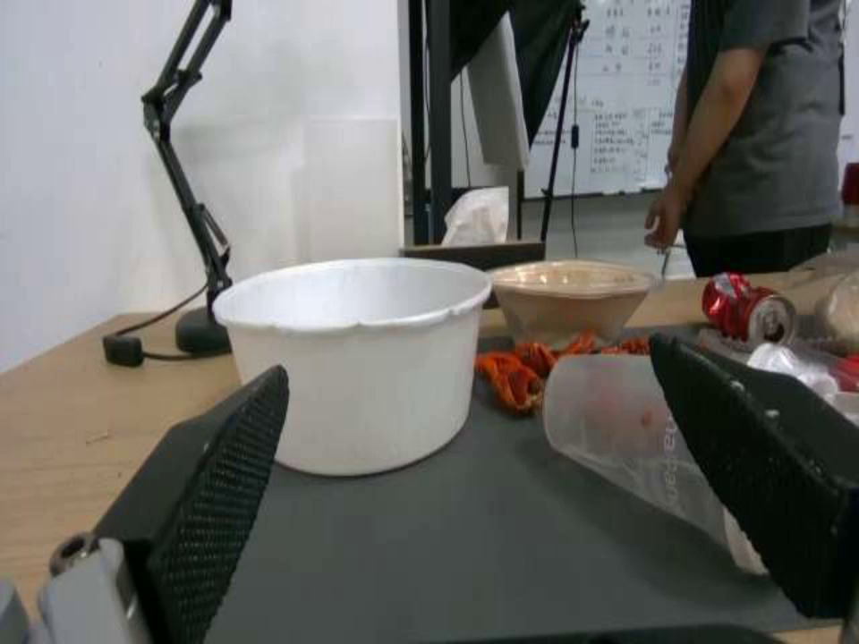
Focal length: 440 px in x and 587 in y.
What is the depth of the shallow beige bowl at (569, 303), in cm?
46.5
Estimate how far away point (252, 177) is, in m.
0.716
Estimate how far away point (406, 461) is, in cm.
32.1
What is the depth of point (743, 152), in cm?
89.9
